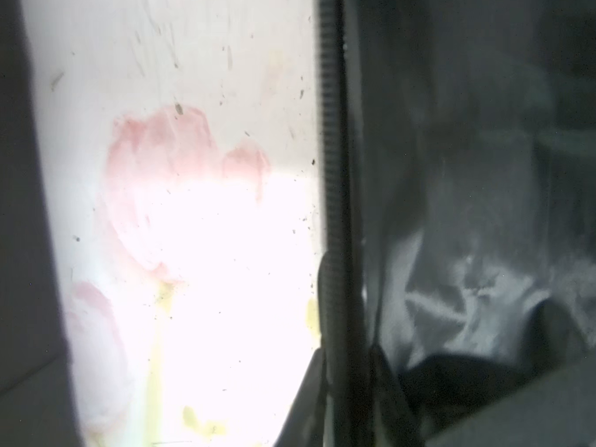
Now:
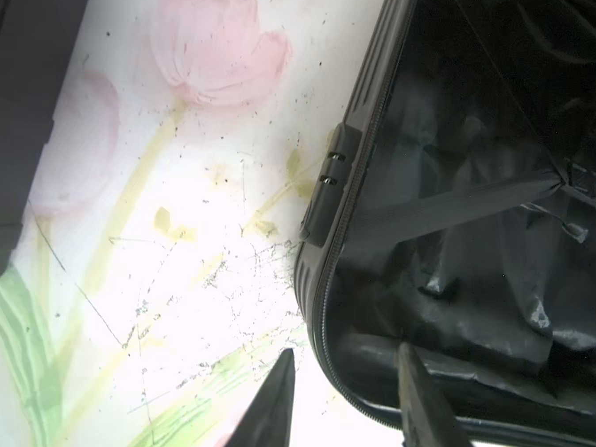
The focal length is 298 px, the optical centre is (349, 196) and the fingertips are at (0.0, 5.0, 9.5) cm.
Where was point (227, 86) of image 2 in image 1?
[206, 247]
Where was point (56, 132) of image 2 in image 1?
[74, 351]
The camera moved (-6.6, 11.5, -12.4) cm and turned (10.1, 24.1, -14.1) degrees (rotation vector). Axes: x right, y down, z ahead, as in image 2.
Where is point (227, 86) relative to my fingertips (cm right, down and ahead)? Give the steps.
Match in image 1: (206, 247)
Lens distortion: small
With the camera's turn undone = (206, 247) rotated by (-10.1, -24.1, 14.1) degrees = (-38, 262)
Shift in x = -38 - 227 = -265 px
Pixels from centre = -38 - 349 = -387 px
Depth = (focal length * move right - pixels from centre * move ahead) / shift = (298 * (-6.6) - (-387) * (-12.4)) / (-265) = (-1966.8 - 4798.8) / (-265) = -6765.6 / (-265) = 25.5 cm
Right of the camera ~ -10.4 cm
Down from the camera ~ -8.8 cm
Offset = (right, down, depth) - fingertips = (-10.4, -8.8, 25.5) - (0.0, 5.0, 9.5) = (-10.4, -13.8, 16.0) cm
Is that point where the fingertips would close? no
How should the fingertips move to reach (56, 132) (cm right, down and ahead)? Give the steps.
Match in image 1: (74, 351)
Lens distortion: small
With the camera's turn undone = (74, 351) rotated by (-10.1, -24.1, 14.1) degrees = (-575, 447)
Shift in x = -575 - 56 = -631 px
Pixels from centre = -575 - 349 = -924 px
Depth = (focal length * move right - pixels from centre * move ahead) / shift = (298 * (-6.6) - (-924) * (-12.4)) / (-631) = (-1966.8 - 11457.6) / (-631) = -13424.4 / (-631) = 21.3 cm
Right of the camera ~ -21.0 cm
Down from the camera ~ -4.3 cm
Offset = (right, down, depth) - fingertips = (-21.0, -4.3, 21.3) - (0.0, 5.0, 9.5) = (-21.0, -9.3, 11.8) cm
Is that point where the fingertips would close? no
